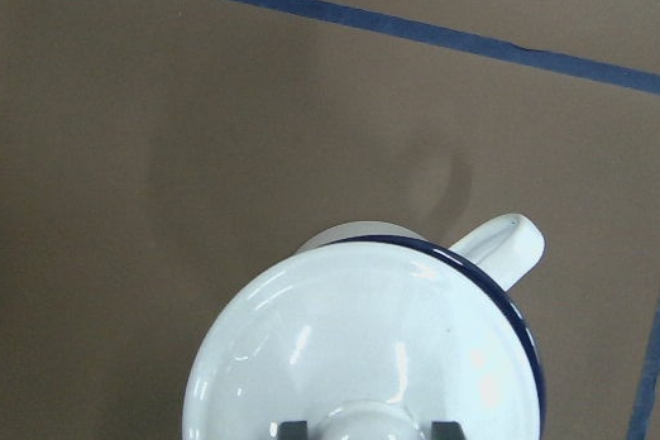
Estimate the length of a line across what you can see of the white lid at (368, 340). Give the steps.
Actual size ≈ 9.2 cm
Endpoints: (204, 340), (519, 340)
Size in pixels = 519 - 204 = 315 px
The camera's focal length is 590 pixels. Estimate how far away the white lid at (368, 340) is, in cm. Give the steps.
Depth = focal length · actual size / size in pixels = 590 · 9.2 / 315 = 17.2 cm
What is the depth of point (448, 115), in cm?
29.2
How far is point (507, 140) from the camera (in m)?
0.29
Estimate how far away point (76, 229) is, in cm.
29.8
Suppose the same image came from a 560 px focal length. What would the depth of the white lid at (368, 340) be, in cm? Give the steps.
Depth = focal length · actual size / size in pixels = 560 · 9.2 / 315 = 16.4 cm
